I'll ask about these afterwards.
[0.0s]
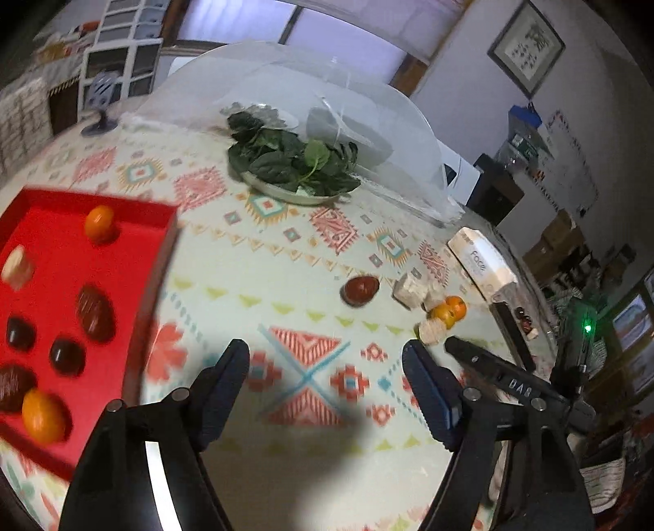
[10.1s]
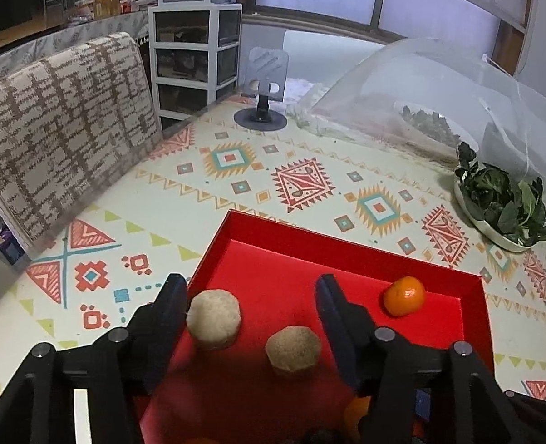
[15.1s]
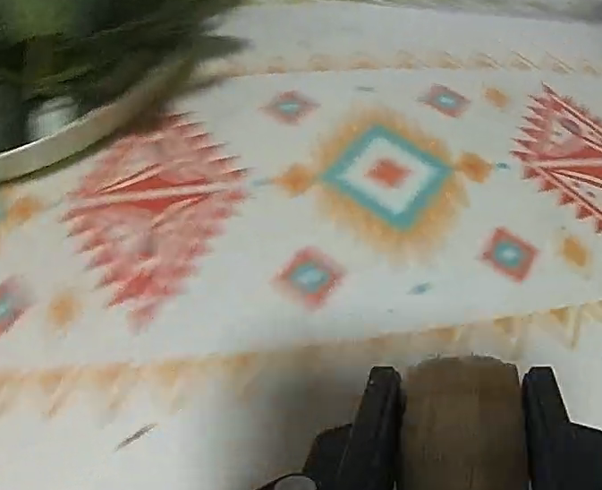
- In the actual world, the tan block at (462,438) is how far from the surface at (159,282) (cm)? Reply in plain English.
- That's roughly 11.4cm.
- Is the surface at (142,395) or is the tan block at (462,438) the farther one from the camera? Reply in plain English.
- That's the surface at (142,395).
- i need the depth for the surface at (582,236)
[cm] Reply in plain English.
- I'd estimate 18.6cm.
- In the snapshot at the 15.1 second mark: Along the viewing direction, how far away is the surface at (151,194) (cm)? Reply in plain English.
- I'd estimate 20.2cm.
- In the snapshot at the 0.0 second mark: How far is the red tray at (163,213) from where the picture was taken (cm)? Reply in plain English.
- Around 18.7cm.
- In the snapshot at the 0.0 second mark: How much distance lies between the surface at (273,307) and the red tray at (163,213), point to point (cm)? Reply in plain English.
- About 13.3cm apart.
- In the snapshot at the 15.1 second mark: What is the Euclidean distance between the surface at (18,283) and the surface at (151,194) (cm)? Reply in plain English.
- My estimate is 6.0cm.
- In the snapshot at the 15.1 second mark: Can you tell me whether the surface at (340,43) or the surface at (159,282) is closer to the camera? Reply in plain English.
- The surface at (159,282) is nearer.
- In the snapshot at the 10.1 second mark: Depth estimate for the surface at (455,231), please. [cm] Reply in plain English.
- I'd estimate 28.3cm.
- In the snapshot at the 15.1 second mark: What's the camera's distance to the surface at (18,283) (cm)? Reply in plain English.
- About 17.9cm from the camera.
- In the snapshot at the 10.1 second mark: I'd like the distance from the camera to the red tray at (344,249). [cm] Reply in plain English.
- It's roughly 20.8cm from the lens.
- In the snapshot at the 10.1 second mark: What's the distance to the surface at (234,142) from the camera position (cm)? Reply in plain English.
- Maybe 34.6cm.
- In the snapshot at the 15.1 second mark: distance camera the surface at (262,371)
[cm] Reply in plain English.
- Its depth is about 15.9cm.
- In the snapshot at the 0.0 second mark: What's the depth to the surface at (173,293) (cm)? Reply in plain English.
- I'd say 17.6cm.
